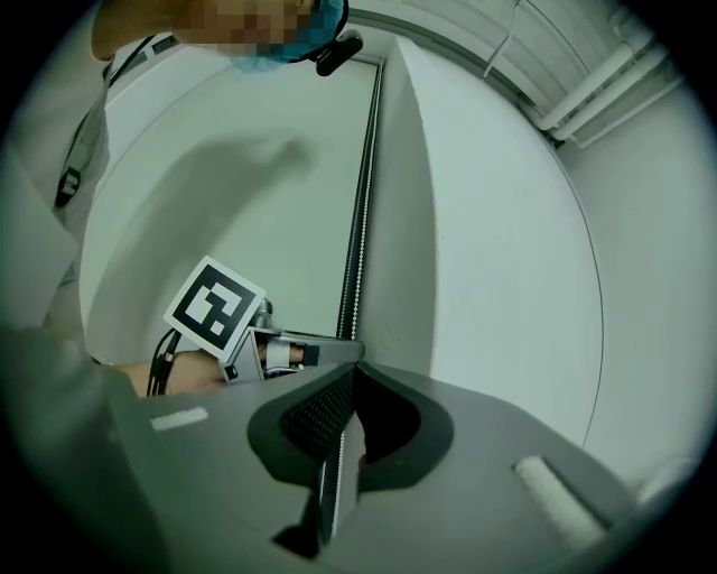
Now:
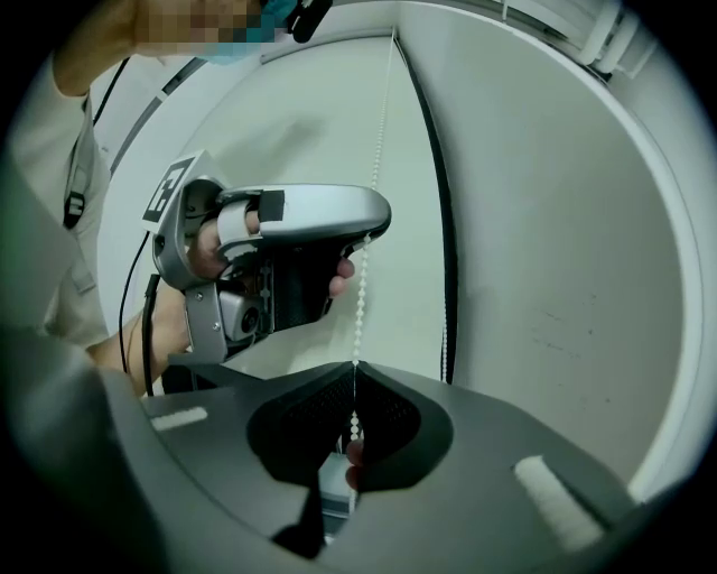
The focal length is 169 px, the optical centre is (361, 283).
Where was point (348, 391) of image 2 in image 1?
on the gripper
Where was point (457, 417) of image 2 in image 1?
on the gripper
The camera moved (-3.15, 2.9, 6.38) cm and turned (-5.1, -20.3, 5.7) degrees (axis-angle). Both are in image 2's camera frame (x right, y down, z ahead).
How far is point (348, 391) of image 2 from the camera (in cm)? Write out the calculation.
Match in image 1: it moves with the camera, so can't triangulate
Depth ≈ 9.6 cm
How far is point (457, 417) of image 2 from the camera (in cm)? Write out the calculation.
Match in image 1: it moves with the camera, so can't triangulate
Depth ≈ 4.6 cm
